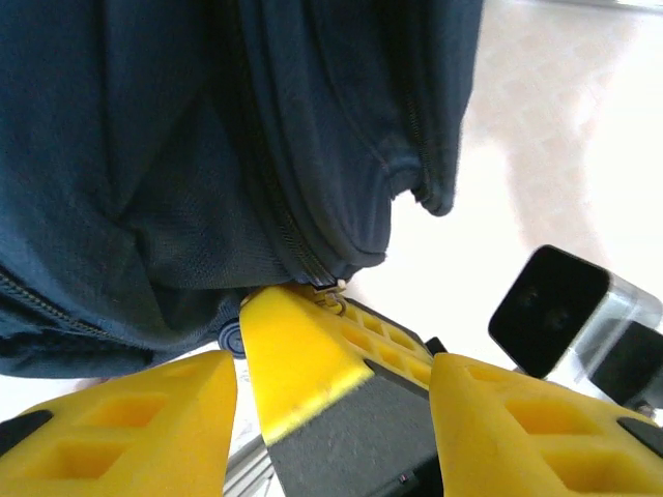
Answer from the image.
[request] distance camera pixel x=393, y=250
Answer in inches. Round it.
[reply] About 23 in from the camera.
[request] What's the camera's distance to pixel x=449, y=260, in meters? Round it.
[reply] It's roughly 0.57 m from the lens.
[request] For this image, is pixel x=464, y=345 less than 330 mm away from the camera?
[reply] no
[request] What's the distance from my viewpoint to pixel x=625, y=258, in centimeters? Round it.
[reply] I'd estimate 50 cm.
